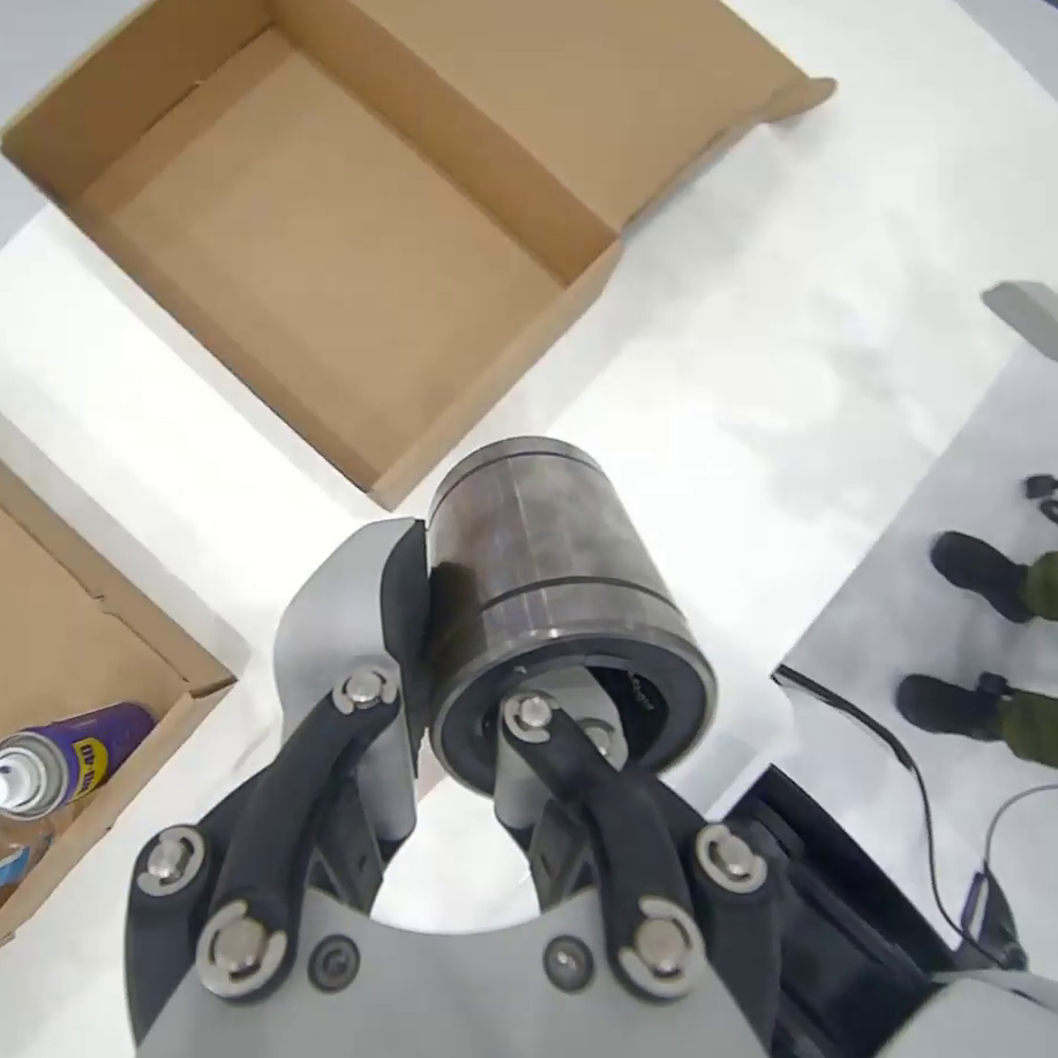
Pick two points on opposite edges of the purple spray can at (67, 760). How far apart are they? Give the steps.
Actual size ≈ 4.2 cm
Endpoints: (50, 723), (84, 797)
Apparent size = √((84 - 50)² + (797 - 723)²) = 81 px
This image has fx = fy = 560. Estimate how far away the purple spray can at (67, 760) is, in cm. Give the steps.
Distance from the camera = focal length × actual size / apparent size = 560 × 4.2 / 81 = 29.0 cm
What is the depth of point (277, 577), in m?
0.366
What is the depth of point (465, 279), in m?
0.378
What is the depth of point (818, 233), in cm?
39.6
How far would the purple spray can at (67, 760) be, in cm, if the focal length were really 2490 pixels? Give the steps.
Distance from the camera = focal length × actual size / apparent size = 2490 × 4.2 / 81 = 129.1 cm
